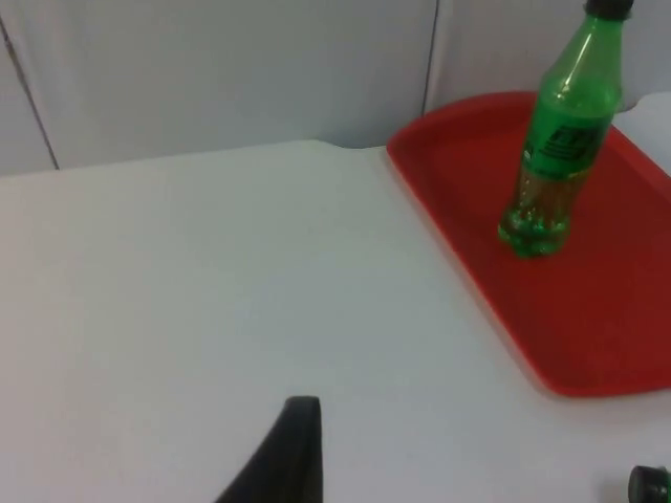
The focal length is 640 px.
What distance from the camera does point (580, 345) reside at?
52.4 cm

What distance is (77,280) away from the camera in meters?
0.563

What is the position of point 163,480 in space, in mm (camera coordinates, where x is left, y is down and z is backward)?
(120, 148, -441)

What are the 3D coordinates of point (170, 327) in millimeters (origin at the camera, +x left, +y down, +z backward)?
(139, 53, -531)

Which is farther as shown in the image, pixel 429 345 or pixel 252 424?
pixel 429 345

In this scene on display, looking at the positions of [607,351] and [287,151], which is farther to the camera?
[287,151]

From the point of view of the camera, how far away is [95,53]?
57.8 cm

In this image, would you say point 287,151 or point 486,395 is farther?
point 287,151

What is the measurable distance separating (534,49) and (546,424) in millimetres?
418

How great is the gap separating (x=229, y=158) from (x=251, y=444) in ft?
1.094

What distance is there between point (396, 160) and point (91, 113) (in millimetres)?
304

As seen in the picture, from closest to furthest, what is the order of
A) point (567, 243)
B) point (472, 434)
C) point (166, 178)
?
point (472, 434) → point (567, 243) → point (166, 178)

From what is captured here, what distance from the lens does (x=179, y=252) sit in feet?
1.936

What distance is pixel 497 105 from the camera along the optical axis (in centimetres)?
71.5

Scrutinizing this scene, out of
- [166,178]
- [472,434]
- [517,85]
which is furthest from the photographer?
[517,85]

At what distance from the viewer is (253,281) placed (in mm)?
567

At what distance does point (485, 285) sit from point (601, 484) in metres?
0.182

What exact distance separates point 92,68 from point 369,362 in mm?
364

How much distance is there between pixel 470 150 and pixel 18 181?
0.469m

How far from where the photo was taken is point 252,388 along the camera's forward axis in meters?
0.493

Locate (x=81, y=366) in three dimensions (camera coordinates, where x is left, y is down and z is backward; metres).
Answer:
(0.200, 0.080, -0.503)

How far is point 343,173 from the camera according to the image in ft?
2.209

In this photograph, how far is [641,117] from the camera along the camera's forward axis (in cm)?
76.1
